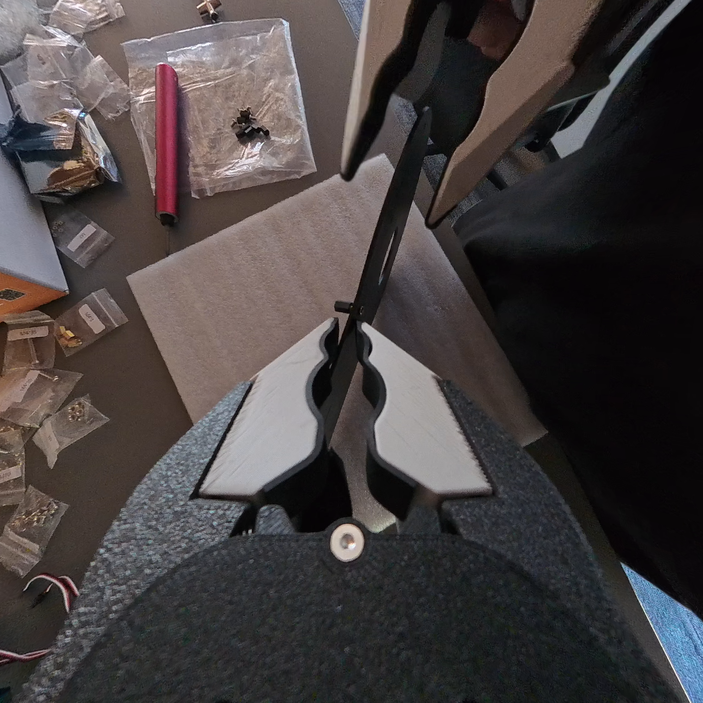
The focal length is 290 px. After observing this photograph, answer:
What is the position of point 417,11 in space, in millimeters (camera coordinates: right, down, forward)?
(25, -127, 110)

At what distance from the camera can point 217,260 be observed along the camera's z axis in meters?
0.285

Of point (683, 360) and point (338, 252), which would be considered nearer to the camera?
point (683, 360)

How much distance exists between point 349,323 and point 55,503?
12.41 inches

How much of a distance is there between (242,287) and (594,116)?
5.437ft

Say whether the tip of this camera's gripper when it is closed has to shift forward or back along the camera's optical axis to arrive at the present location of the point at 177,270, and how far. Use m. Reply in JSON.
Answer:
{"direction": "forward", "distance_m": 0.131}

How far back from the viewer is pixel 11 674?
0.240m

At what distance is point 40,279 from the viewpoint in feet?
0.829

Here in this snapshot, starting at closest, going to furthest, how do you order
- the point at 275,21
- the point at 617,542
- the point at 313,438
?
the point at 313,438, the point at 617,542, the point at 275,21

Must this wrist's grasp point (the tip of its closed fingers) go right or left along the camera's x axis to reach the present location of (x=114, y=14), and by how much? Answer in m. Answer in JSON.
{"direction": "left", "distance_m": 0.256}

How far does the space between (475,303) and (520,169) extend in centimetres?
151.0

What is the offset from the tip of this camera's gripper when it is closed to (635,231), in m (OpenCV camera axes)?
(0.156, -0.051, 0.009)

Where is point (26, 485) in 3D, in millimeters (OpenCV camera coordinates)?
(-286, 118, 259)

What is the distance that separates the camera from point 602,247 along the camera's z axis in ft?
0.582

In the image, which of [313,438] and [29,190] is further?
[29,190]

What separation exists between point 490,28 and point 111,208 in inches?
13.41

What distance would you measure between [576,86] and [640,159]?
86.7 cm

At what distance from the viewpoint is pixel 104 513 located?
0.257 meters

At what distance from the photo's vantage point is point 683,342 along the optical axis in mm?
147

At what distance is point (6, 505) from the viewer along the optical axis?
257mm

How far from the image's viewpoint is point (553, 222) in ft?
0.704

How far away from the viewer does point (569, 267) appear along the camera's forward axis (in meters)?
0.199

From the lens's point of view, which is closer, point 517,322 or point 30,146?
point 517,322

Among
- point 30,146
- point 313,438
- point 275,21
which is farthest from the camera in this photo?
point 275,21

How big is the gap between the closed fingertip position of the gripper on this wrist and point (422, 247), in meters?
0.174

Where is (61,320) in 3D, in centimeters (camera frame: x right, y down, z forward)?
(-27.2, -2.9, 27.7)

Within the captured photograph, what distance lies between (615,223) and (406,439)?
0.197 meters
